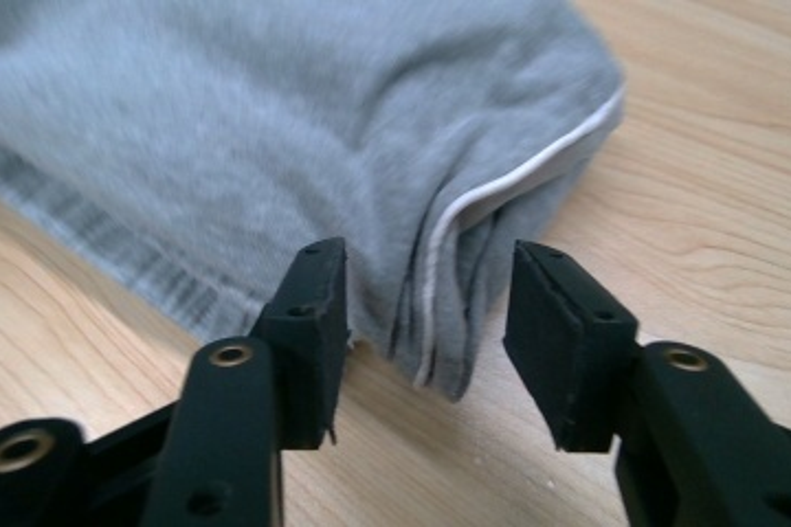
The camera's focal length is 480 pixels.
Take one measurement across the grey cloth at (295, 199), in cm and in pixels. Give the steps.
Actual span ≈ 20.5 cm
Endpoints: (3, 199), (561, 199)
Span in pixels = 561 - 3 = 558 px
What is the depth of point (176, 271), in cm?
16.2
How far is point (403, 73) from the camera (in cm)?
15.2
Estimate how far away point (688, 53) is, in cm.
20.6
